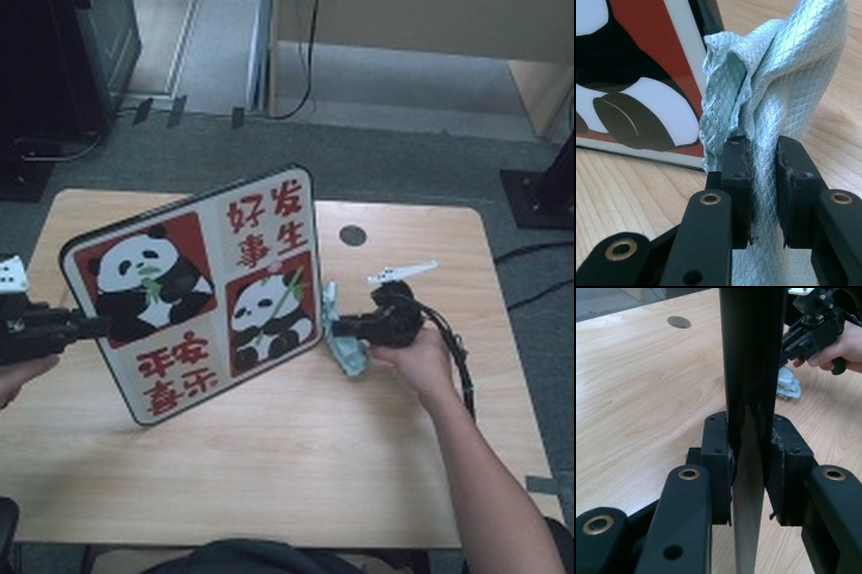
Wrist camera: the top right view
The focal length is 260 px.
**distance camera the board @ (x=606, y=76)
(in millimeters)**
Around 129 millimeters.

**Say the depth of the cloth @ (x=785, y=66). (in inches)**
Somewhere near 3 inches.

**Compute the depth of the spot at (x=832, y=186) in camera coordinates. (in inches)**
That's 5 inches.

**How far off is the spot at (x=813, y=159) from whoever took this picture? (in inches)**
Approximately 5 inches.

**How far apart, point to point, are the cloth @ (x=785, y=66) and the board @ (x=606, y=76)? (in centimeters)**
About 9 centimeters, straight-line.

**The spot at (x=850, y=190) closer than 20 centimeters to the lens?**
yep

